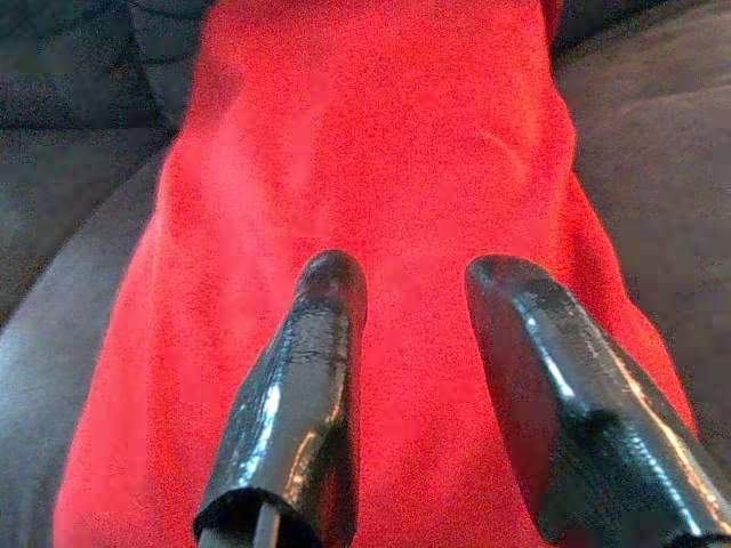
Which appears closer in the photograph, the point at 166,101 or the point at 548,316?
the point at 548,316

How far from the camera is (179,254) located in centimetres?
30.6

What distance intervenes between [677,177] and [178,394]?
1.054ft

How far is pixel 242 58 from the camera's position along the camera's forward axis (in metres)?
0.407

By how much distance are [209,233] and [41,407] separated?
220 mm

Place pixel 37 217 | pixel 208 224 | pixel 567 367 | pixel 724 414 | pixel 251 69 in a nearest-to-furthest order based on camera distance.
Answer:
pixel 567 367
pixel 724 414
pixel 208 224
pixel 251 69
pixel 37 217

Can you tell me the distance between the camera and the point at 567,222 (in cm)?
25.5

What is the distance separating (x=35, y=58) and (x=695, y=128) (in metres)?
0.748

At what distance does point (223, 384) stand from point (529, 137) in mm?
237

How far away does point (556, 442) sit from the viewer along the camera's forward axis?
61 mm

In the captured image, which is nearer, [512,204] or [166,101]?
[512,204]

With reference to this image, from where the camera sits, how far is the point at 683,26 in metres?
0.379

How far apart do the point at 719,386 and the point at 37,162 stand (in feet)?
2.418

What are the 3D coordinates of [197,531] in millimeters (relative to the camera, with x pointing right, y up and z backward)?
(-21, -33, -58)

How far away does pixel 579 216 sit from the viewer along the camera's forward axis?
0.259 m

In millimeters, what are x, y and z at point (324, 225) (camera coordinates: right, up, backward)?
(-23, 25, -269)

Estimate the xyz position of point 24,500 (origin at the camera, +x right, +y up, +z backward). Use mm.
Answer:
(-255, -175, -345)

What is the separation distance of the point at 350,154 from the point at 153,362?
0.569ft

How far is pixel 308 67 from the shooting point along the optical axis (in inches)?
14.47

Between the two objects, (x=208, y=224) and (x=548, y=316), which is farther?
(x=208, y=224)

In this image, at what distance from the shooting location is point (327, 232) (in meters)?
0.266

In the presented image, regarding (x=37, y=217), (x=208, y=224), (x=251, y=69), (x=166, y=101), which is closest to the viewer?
(x=208, y=224)

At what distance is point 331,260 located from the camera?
0.093 m
